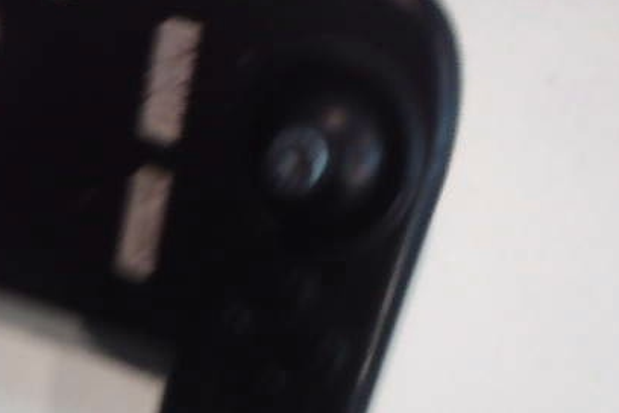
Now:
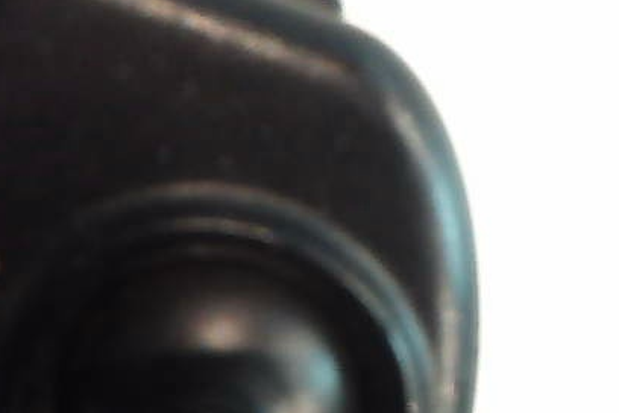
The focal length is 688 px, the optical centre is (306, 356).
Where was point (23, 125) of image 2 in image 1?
[283, 21]
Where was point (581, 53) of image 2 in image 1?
[573, 61]
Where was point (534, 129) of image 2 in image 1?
[538, 99]
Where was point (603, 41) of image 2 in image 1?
[586, 57]
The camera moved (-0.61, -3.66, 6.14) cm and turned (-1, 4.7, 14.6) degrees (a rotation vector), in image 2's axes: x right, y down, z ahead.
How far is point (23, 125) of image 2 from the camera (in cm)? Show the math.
Match in image 1: (283, 21)
Lens distortion: small
Corrected for the turn = (283, 21) rotated by (1, -4.7, -14.6) degrees = (139, 26)
Shift in x = 139 - 23 = 116 px
Pixels from centre = 139 - 306 = -167 px
Depth = (focal length * move right - pixels from centre * move ahead) / shift = (688 * (-0.61) - (-167) * 6.14) / 116 = (-419.68 - (-1025.38)) / 116 = 605.7 / 116 = 5.2 cm
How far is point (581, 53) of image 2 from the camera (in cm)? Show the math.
Match in image 1: (573, 61)
Lens distortion: small
Corrected for the turn = (573, 61) rotated by (1, -4.7, -14.6) degrees = (430, 4)
Shift in x = 430 - 581 = -151 px
Pixels from centre = 430 - 306 = 124 px
Depth = (focal length * move right - pixels from centre * move ahead) / shift = (688 * (-0.61) - 124 * 6.14) / (-151) = (-419.68 - 761.36) / (-151) = -1181.04 / (-151) = 7.8 cm
